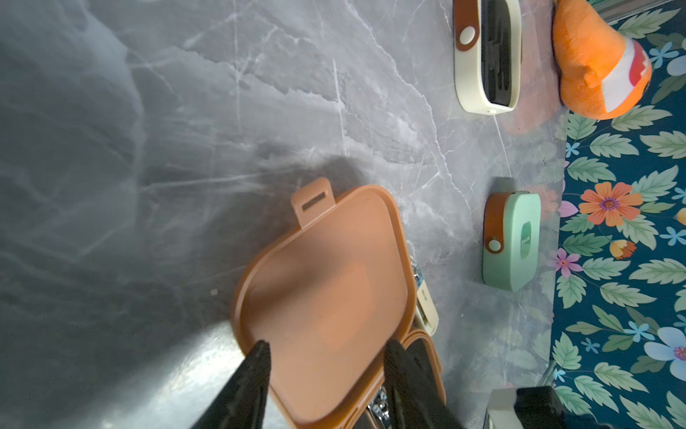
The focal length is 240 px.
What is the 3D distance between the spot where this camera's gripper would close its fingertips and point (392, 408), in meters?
0.027

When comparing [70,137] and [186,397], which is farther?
[186,397]

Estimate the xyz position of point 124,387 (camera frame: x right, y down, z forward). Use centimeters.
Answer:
(-7.6, 5.9, 8.8)

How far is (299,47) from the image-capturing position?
0.122m

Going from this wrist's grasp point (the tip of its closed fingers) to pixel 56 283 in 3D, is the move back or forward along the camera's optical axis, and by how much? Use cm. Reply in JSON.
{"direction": "back", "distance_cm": 1.9}

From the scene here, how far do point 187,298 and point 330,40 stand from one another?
0.461 ft

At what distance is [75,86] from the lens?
76mm

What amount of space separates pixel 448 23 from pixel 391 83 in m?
0.100

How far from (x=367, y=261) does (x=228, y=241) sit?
8.1 centimetres

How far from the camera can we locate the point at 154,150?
0.089 meters

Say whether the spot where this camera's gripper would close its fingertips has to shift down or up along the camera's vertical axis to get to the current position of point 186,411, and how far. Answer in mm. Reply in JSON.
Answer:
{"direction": "down", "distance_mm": 27}

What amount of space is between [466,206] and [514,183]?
0.490ft

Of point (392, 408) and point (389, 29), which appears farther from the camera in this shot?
point (389, 29)

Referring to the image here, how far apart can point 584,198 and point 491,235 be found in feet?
1.591

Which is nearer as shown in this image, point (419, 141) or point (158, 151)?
point (158, 151)

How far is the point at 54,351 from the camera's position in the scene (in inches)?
3.02

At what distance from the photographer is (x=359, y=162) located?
0.498ft

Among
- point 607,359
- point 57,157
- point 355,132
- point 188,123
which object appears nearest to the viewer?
point 57,157

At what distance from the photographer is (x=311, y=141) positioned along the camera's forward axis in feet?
0.424

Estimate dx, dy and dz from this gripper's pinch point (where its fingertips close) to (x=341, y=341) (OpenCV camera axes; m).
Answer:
(0.006, 0.017, 0.043)

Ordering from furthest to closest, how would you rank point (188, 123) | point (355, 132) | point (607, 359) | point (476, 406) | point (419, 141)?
point (607, 359)
point (476, 406)
point (419, 141)
point (355, 132)
point (188, 123)

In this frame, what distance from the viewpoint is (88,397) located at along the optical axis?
0.270 feet

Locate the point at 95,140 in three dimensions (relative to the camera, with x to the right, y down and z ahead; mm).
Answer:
(-79, -24, 79)

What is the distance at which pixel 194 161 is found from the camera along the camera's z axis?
9.7 centimetres

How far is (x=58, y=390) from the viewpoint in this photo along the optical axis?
3.05 inches

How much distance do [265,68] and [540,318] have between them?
0.613 m

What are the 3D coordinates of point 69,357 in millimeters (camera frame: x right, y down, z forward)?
(-87, 44, 79)
